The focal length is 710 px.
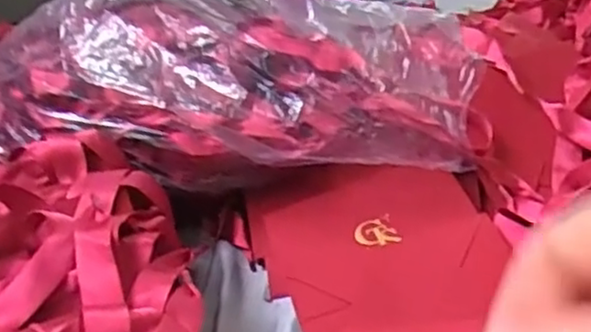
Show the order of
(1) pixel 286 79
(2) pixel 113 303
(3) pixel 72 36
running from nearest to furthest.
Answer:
1. (2) pixel 113 303
2. (1) pixel 286 79
3. (3) pixel 72 36

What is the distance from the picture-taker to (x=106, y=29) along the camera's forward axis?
1.686ft

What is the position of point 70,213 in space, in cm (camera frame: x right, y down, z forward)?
(-14.0, 2.9, 43.7)

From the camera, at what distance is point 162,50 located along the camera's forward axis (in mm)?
492

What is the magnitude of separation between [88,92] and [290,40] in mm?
164

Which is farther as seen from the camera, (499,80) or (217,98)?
(499,80)

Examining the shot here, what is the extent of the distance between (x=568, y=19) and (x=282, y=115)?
0.607 metres

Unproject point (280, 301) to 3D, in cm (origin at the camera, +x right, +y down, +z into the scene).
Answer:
(-1.0, 9.3, 48.7)

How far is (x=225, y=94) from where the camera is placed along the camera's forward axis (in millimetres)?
469

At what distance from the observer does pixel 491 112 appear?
532 millimetres

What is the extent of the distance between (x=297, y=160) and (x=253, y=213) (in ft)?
0.196

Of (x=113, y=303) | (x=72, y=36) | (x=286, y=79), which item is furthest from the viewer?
(x=72, y=36)

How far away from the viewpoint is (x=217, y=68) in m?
0.477

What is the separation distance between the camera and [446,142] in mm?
515

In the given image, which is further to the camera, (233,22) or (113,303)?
(233,22)

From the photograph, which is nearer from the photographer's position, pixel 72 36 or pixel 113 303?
pixel 113 303

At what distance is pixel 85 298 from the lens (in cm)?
36.6

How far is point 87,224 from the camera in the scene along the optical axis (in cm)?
39.7

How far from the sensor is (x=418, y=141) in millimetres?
510

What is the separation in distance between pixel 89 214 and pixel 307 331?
0.148 m

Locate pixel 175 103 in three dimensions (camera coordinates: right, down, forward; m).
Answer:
(-0.081, -0.042, 0.474)

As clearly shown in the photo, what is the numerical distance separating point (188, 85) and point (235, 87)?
1.26 inches

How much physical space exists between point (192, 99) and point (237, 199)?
0.115 metres
